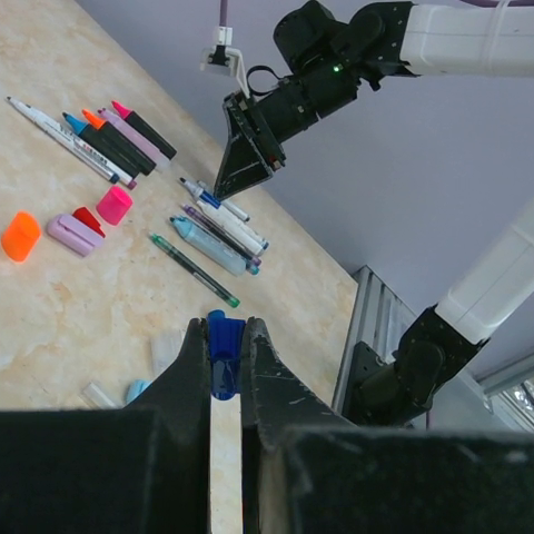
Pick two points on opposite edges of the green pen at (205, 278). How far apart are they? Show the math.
Physical size ≈ 11.8 cm
Edge pixels: (151, 234), (238, 305)
Apparent size = √((238 - 151)² + (305 - 234)²) = 112 px
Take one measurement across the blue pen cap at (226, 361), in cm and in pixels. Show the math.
Physical size ≈ 2.3 cm
Edge pixels: (226, 318), (226, 399)
Apparent size = 399 - 318 = 81 px
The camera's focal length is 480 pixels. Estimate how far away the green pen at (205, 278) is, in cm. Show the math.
Depth = focal length · physical size / apparent size = 480 · 11.8 / 112 = 50.6 cm
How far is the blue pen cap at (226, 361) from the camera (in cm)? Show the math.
Depth = focal length · physical size / apparent size = 480 · 2.3 / 81 = 13.6 cm
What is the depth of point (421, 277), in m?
0.800
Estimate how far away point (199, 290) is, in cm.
49.6
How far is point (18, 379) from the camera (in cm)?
31.7
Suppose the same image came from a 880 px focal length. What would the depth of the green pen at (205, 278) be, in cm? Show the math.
Depth = focal length · physical size / apparent size = 880 · 11.8 / 112 = 92.7 cm
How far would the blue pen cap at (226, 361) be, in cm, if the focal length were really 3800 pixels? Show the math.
Depth = focal length · physical size / apparent size = 3800 · 2.3 / 81 = 107.9 cm
